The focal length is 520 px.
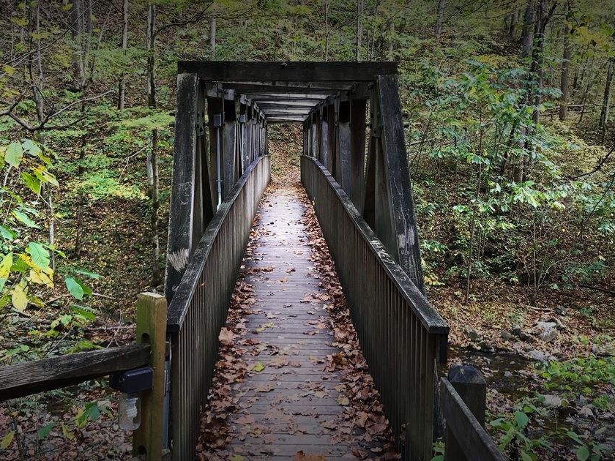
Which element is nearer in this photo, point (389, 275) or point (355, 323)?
point (389, 275)

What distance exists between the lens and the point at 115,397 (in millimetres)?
8600

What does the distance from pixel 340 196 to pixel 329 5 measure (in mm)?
17780

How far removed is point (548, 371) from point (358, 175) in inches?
186

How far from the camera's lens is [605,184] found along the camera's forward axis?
603 inches

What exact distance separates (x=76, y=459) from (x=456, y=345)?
25.8ft

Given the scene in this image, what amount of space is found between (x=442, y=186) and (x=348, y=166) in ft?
31.9

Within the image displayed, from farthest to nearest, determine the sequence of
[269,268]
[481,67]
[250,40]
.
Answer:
[250,40] > [481,67] > [269,268]

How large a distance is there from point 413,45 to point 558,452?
42.0 ft

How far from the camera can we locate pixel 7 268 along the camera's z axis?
113 inches

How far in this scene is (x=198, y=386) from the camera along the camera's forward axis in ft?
14.0

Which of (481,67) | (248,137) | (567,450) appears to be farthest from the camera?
(248,137)

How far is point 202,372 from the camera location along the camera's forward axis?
14.9 ft

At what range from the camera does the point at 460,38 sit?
20.5 m

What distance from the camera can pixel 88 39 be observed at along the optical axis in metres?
13.8

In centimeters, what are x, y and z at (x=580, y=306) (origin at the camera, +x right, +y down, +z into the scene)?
(720, 201, 1441)

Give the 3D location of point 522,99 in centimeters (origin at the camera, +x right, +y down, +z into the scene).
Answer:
(577, -353, 1456)

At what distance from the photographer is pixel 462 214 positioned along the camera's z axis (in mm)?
15441

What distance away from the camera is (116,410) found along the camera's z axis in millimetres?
8364

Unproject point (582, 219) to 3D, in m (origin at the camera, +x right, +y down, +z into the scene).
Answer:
(8.01, -0.31, 15.89)

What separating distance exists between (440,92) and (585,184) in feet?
17.5

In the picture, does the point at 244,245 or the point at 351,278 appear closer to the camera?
the point at 351,278

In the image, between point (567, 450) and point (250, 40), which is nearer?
point (567, 450)
